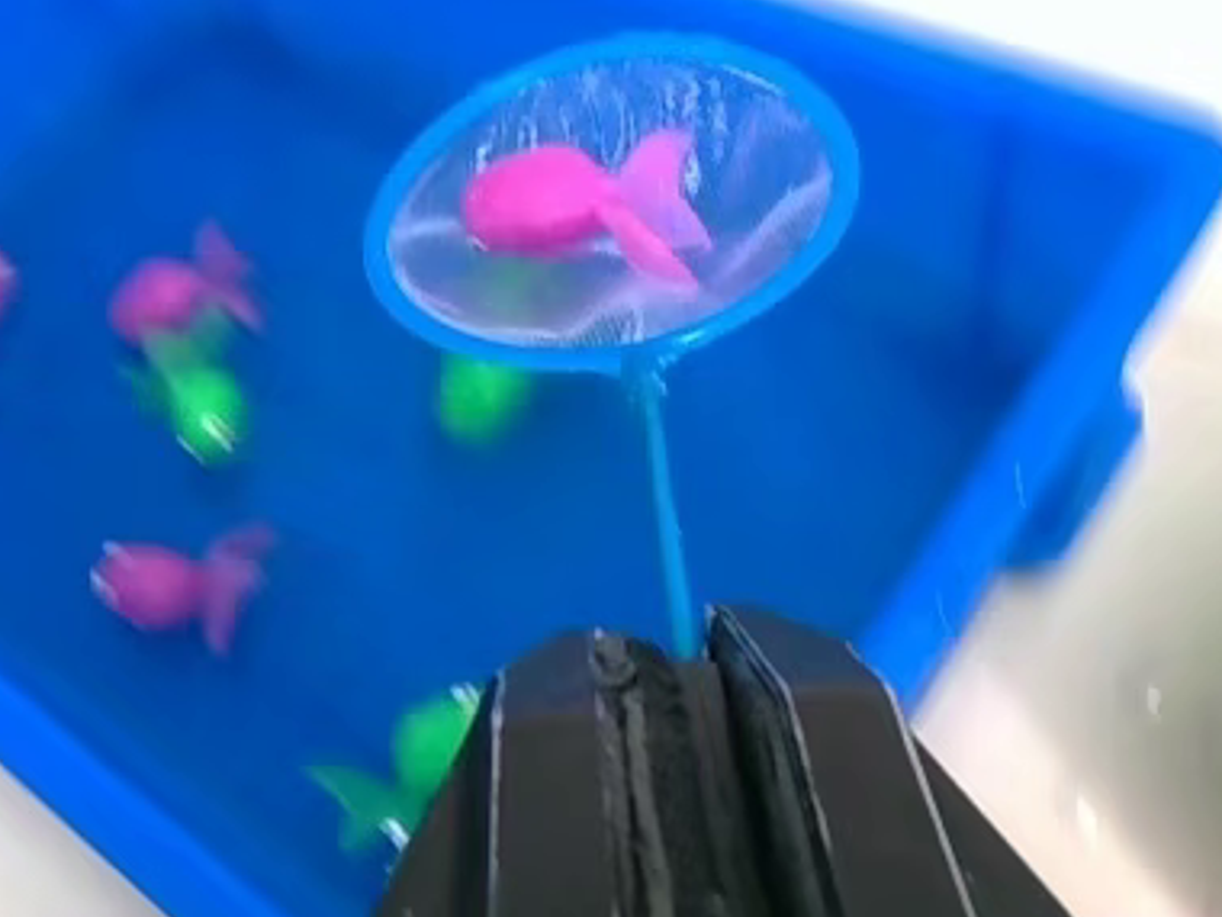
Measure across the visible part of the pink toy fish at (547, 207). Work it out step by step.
Physical size ≈ 3.5 cm
Endpoints: (464, 207), (689, 207)
Size in pixels = 689 − 464 = 225 px
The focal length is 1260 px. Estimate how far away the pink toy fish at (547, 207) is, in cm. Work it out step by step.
Depth = focal length × physical size / size in pixels = 1260 × 3.5 / 225 = 19.6 cm
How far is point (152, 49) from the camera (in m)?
0.33
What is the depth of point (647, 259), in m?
0.19
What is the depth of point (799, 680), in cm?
7.4
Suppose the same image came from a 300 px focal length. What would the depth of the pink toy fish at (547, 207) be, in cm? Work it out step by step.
Depth = focal length × physical size / size in pixels = 300 × 3.5 / 225 = 4.7 cm
